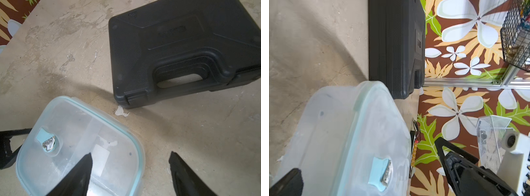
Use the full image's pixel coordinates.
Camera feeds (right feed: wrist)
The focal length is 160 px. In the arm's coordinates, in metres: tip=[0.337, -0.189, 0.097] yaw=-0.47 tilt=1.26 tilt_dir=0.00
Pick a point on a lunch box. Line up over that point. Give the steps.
Lunch box: pixel (352, 145)
Going straight down, the gripper lands at: (351, 171)
Offset right in the image ≈ 0.001 m
Offset up in the image ≈ 0.015 m
Image right, in the arm's axes = (cos(yaw), sin(yaw)) = (cos(-0.47), sin(-0.47)) = (0.892, -0.453)
Image up, in the arm's axes = (-sin(yaw), cos(yaw)) = (0.453, 0.892)
Move = offset right * image right + offset up * image up = 0.001 * (0.892, -0.453) + 0.015 * (0.453, 0.892) = (0.008, 0.013) m
Goal = tip + move = (0.337, -0.189) + (0.008, 0.013) = (0.345, -0.176) m
Distance to move = sqrt(0.008^2 + 0.013^2) = 0.015 m
Lined up before the move (within 0.02 m)? 0.015 < 0.02, so yes
